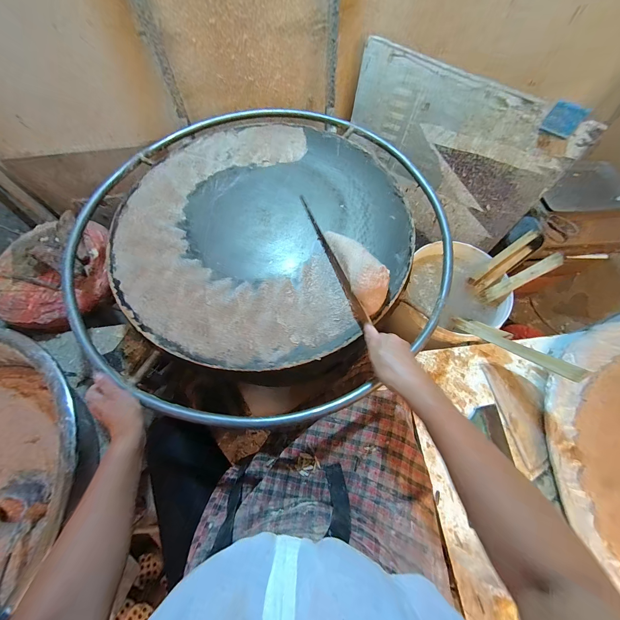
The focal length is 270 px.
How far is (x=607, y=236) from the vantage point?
3.215 ft

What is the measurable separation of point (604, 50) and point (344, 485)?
58.94 inches

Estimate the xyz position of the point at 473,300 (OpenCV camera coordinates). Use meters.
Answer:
(0.470, -0.028, 0.770)

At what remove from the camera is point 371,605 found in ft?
0.669

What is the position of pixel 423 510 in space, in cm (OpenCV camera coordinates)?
(19.0, 33.4, 44.5)

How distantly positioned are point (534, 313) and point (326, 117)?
141.5cm

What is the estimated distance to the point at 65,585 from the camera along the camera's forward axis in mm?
287

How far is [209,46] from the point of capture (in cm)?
70.0

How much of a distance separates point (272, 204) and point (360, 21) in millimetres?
568

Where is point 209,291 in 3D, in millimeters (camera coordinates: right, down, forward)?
(-192, -36, 509)

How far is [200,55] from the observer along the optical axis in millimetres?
710

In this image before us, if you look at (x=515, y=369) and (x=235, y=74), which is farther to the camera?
(x=235, y=74)

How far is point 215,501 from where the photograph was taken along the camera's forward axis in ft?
1.638

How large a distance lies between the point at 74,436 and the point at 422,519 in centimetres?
59.3

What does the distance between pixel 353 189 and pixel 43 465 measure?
2.877 ft

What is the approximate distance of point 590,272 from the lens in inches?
57.92

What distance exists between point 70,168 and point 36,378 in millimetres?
737

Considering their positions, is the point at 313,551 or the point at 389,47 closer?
the point at 313,551

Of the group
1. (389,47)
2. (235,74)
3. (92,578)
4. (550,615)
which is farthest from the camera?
(235,74)

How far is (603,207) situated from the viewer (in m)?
1.016

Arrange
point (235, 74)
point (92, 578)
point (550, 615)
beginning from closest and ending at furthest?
point (550, 615)
point (92, 578)
point (235, 74)

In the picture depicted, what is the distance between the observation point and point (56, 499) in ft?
1.354

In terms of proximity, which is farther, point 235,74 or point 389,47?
point 235,74
